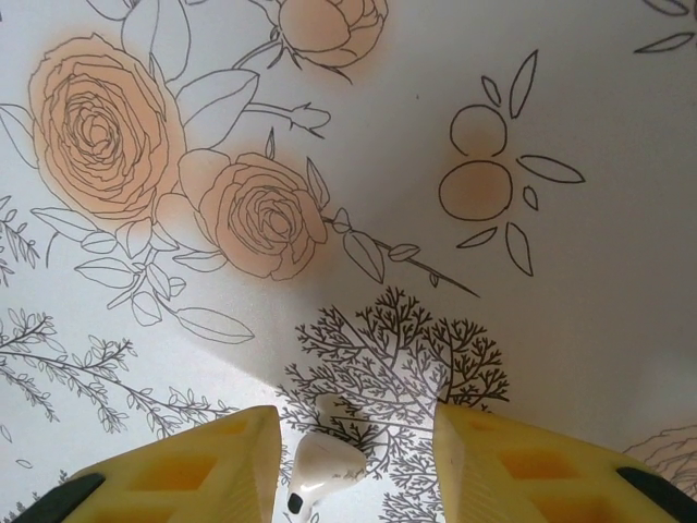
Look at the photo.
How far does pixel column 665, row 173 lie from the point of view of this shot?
Approx. 6.7 centimeters
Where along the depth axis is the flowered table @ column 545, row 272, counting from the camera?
Approx. 7.7 centimeters
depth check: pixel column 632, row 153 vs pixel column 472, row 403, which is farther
Pixel column 472, row 403
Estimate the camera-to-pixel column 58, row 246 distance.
Approx. 10.7 centimeters
